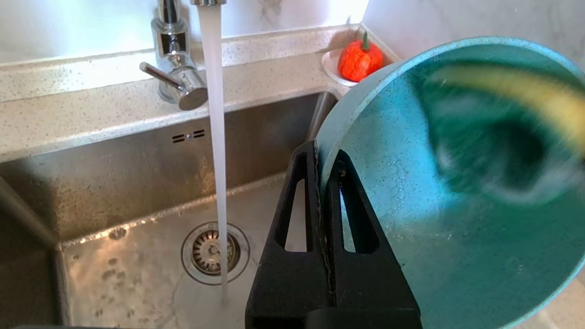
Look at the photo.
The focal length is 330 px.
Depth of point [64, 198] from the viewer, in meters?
~0.439 m.
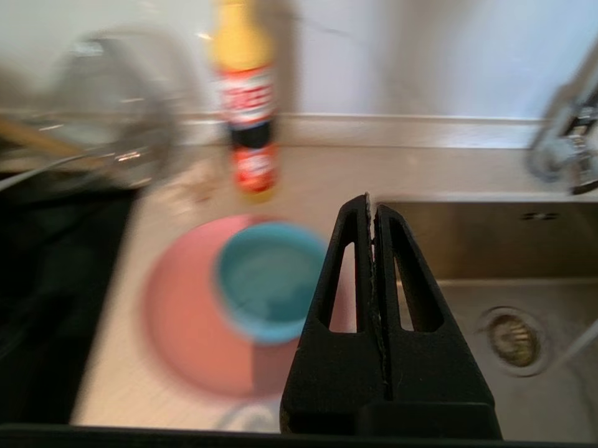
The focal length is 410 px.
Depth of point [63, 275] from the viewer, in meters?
~0.411 m.
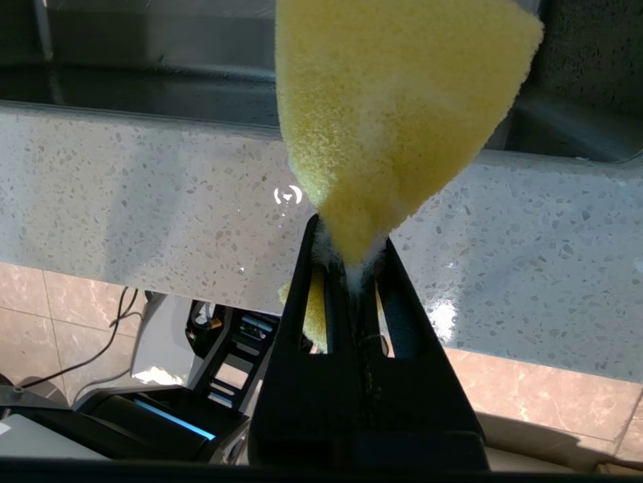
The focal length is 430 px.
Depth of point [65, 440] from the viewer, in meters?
~0.372 m.
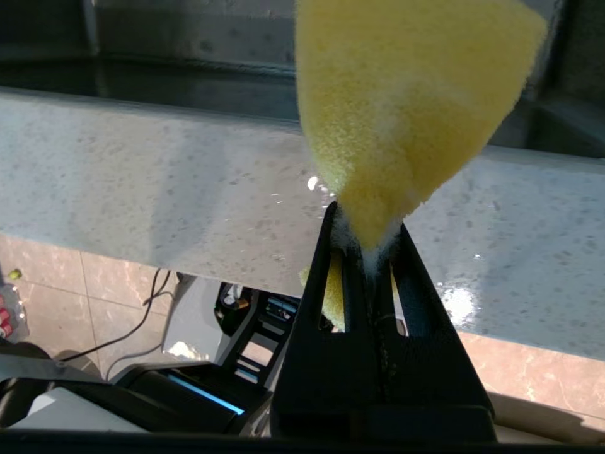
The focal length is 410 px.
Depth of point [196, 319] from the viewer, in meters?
~1.095 m.
